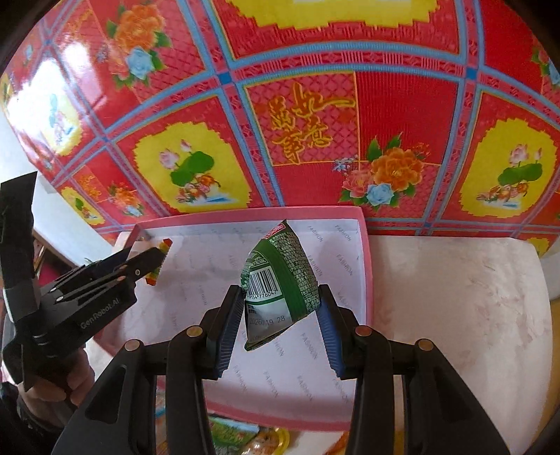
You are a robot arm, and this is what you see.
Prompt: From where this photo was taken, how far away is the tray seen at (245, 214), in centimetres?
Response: approximately 20.8 cm

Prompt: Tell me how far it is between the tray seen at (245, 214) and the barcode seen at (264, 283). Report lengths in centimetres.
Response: approximately 11.7 cm

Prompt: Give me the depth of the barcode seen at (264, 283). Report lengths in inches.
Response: approximately 4.0 in

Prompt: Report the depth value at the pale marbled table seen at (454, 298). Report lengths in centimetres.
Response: approximately 13.4 cm

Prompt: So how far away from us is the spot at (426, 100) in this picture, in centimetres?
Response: approximately 8.5 cm

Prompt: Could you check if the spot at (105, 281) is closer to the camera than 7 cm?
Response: no

